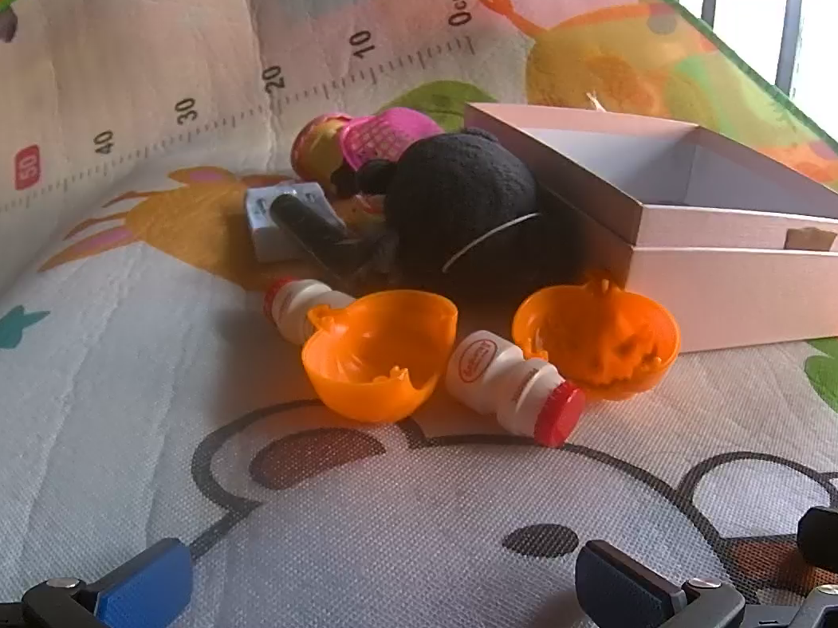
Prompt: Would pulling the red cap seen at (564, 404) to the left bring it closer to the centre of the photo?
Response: yes

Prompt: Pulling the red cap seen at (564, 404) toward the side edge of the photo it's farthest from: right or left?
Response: left

